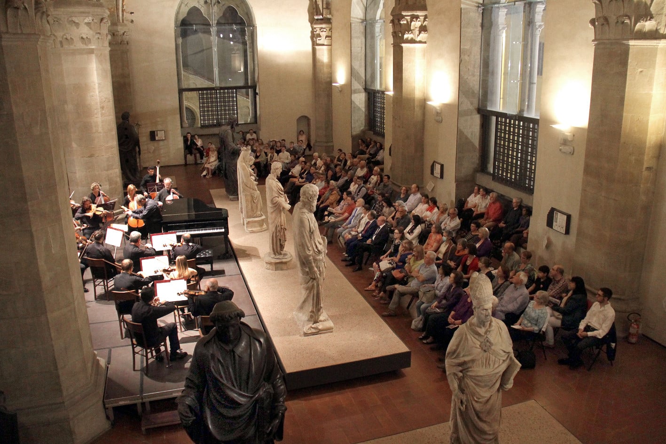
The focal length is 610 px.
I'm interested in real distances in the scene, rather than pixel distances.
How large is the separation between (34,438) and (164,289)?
2513 mm

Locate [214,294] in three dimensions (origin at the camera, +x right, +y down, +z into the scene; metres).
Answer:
(-1.64, 1.00, 8.46)

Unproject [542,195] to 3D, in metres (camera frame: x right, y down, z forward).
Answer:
(3.83, -0.49, 11.19)

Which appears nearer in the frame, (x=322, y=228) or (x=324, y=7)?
(x=322, y=228)

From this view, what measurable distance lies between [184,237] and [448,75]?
7.30 m

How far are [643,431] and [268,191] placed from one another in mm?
7061

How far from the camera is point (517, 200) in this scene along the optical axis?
11906 mm

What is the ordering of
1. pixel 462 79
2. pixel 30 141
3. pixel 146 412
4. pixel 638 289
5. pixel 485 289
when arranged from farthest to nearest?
pixel 462 79 > pixel 638 289 > pixel 146 412 > pixel 30 141 > pixel 485 289

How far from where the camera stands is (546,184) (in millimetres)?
11047

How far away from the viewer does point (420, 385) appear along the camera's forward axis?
806cm

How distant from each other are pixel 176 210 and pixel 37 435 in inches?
264

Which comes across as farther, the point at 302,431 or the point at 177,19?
the point at 177,19

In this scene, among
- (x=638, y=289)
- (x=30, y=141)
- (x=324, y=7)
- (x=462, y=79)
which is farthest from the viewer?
(x=324, y=7)

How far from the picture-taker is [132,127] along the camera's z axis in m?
18.3

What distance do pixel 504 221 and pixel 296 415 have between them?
6624mm

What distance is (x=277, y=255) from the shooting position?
11.6 metres

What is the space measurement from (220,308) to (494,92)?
11.1m

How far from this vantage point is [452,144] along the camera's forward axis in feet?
47.2

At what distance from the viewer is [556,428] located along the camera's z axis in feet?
23.1

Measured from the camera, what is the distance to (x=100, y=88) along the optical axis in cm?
1373

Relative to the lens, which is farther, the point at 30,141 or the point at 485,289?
the point at 30,141

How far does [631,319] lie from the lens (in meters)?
9.09

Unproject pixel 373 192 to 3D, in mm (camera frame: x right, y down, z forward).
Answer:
(973, -702, 14727)
